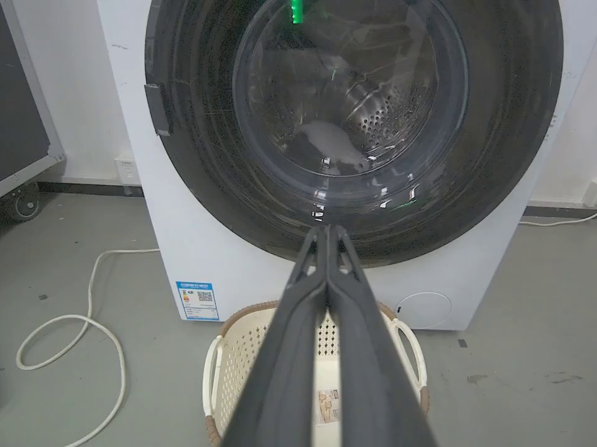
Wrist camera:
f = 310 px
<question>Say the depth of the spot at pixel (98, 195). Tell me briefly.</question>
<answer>Looks like 120.3 centimetres.</answer>
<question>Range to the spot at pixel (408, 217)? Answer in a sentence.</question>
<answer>Its depth is about 44.0 centimetres.</answer>
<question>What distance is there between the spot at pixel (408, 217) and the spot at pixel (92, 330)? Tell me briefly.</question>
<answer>70.3 centimetres</answer>
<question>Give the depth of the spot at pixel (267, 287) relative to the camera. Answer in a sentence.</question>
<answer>It's 59.4 centimetres away.</answer>
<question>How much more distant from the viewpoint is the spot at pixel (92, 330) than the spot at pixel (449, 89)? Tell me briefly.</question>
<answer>31.1 centimetres farther.</answer>
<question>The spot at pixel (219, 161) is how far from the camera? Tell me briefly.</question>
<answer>Somewhere near 43.3 centimetres.</answer>
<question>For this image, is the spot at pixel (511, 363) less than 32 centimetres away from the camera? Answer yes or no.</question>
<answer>No</answer>
